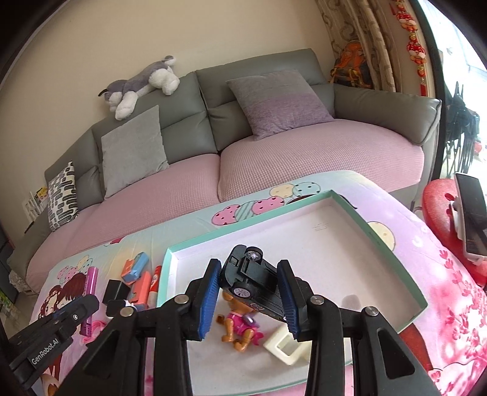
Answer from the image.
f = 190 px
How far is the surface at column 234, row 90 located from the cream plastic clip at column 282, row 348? approximately 98.8 centimeters
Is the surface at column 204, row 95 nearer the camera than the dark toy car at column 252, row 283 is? no
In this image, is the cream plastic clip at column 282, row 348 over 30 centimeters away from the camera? no
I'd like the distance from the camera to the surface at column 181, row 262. approximately 29.4 centimeters
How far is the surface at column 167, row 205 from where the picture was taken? approximately 51.3 centimeters
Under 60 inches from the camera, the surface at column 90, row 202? yes
